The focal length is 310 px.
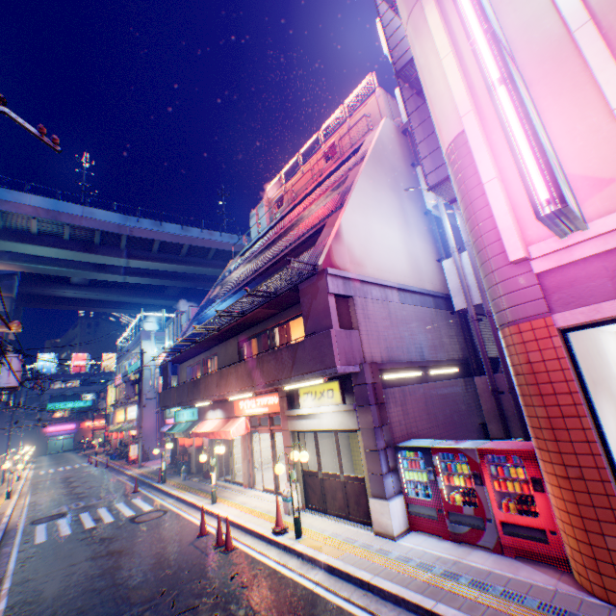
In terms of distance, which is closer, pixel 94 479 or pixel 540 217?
pixel 540 217

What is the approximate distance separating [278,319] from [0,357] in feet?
48.3

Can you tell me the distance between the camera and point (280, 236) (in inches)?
750

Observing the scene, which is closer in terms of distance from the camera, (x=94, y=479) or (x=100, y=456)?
(x=94, y=479)

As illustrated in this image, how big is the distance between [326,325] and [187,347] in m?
12.3

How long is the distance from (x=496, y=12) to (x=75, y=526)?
71.5 feet

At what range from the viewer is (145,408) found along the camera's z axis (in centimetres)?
3070

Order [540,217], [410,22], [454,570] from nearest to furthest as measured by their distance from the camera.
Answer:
[540,217]
[454,570]
[410,22]

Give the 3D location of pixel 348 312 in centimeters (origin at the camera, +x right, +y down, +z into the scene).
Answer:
(134, 14, 1005)

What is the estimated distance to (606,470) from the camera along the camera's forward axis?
4883 mm

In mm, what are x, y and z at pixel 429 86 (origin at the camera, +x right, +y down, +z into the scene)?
(3172, -5779, 8023)

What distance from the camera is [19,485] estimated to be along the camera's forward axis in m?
24.6

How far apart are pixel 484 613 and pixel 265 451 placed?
16.1 m

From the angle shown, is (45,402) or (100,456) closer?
(100,456)

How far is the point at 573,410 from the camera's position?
5211mm

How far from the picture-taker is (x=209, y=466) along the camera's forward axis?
60.8 feet

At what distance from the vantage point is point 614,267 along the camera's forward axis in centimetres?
500

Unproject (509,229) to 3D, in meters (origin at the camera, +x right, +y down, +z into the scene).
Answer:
(3.87, -1.51, 5.91)

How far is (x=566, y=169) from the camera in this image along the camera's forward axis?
5.56 metres

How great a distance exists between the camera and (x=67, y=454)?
53.2 meters

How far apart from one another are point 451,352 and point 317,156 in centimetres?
1615

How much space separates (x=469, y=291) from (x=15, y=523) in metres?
22.8

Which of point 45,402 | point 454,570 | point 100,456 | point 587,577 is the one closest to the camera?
point 587,577
